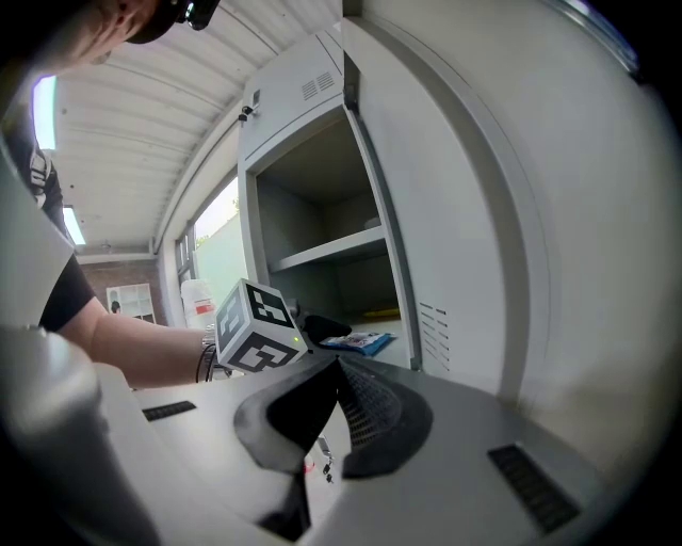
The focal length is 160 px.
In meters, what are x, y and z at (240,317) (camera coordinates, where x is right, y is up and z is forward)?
(-0.090, -0.037, 0.128)

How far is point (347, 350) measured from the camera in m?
0.275

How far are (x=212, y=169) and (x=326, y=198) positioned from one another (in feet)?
6.222

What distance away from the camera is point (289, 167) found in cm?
31.8

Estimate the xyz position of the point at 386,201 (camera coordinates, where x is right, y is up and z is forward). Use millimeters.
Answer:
(55, 90, 180)

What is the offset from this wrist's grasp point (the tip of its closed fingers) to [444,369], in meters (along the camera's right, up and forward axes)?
(0.103, -0.033, 0.015)

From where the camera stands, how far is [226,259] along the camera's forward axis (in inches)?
62.97

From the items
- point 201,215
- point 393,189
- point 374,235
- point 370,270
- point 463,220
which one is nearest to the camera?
point 463,220

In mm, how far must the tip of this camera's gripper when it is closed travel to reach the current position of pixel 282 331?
61

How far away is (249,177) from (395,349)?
45.9 centimetres

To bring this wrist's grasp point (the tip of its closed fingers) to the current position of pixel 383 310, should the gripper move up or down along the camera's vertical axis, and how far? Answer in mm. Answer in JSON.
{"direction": "down", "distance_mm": 55}

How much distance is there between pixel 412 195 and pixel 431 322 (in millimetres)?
121

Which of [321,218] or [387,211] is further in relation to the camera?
[321,218]

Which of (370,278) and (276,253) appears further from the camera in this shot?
(370,278)

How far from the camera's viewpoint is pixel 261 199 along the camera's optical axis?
12.68 inches

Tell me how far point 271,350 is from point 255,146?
395mm

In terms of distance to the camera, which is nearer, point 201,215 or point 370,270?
point 370,270

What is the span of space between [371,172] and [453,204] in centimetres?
14.9

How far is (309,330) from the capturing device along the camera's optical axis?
23.6 centimetres

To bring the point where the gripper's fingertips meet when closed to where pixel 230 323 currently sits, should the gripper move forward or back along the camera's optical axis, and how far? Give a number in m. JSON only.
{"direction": "forward", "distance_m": 0.027}

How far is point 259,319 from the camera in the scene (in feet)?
0.428

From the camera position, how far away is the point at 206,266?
1856 millimetres

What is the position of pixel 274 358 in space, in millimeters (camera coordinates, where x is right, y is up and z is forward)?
(-65, -81, 142)

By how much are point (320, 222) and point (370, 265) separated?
0.251 meters

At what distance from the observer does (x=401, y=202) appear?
15.3 centimetres

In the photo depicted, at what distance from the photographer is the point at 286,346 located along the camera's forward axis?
0.139m

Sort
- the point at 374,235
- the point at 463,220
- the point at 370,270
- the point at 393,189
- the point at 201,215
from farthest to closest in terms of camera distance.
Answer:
the point at 201,215 → the point at 370,270 → the point at 374,235 → the point at 393,189 → the point at 463,220
